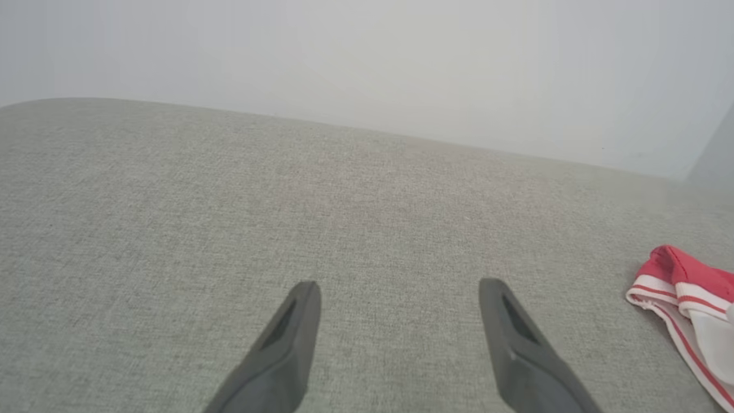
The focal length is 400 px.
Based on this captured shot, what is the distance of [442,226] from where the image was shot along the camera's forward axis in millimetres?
261

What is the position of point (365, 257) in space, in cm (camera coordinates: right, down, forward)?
(-0.1, 2.9, 23.0)

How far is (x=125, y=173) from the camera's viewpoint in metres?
0.29

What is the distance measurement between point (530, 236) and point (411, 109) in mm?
365

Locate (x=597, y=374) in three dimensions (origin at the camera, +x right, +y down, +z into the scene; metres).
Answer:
(0.110, 0.080, 0.177)

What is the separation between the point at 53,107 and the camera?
0.40m

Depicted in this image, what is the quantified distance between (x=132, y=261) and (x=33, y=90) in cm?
54.0

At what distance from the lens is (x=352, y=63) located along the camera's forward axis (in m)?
0.56

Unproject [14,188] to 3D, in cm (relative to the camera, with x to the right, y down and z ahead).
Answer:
(-22.9, -1.2, 27.3)

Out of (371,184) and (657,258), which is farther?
(371,184)

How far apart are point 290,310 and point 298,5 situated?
20.37 inches

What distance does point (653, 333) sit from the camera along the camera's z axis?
199mm

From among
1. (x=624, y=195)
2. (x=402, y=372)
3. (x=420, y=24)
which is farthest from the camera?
(x=420, y=24)

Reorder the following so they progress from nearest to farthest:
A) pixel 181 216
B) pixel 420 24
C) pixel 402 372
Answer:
1. pixel 402 372
2. pixel 181 216
3. pixel 420 24

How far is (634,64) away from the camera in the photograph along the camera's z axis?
0.53 metres

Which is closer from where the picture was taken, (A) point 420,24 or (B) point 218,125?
(B) point 218,125

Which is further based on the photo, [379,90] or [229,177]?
[379,90]

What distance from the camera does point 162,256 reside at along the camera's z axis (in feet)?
0.74

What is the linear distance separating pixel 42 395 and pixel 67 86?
0.57 metres

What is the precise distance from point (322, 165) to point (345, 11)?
11.70 inches

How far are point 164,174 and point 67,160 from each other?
7.7cm

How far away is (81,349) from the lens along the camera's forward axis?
17.6 centimetres

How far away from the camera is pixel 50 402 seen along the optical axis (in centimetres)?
15.8
